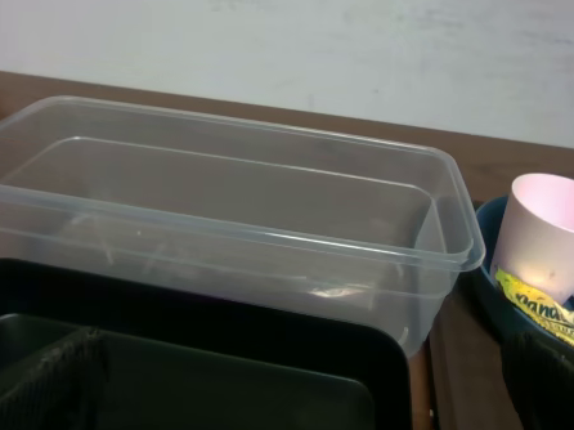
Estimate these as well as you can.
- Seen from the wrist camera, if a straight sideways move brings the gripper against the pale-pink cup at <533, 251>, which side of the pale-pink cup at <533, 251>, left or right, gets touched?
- Left
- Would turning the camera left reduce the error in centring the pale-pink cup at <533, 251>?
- No
